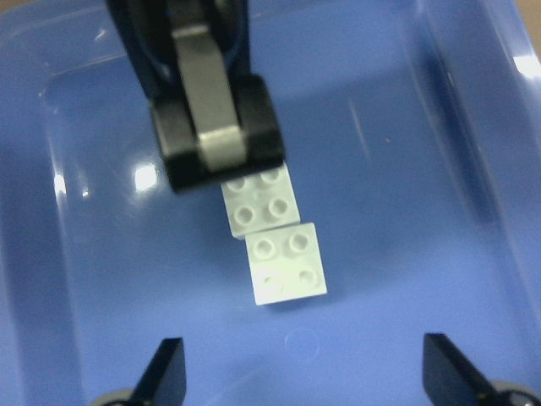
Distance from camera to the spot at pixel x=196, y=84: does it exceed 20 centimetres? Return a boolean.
false
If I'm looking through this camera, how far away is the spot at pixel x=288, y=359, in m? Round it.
0.19 metres
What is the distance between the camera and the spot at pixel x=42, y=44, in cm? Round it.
21 centimetres
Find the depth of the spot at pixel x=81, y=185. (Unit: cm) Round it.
21 centimetres
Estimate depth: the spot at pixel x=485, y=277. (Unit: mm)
185 millimetres
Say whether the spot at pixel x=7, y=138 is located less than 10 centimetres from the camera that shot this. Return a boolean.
false
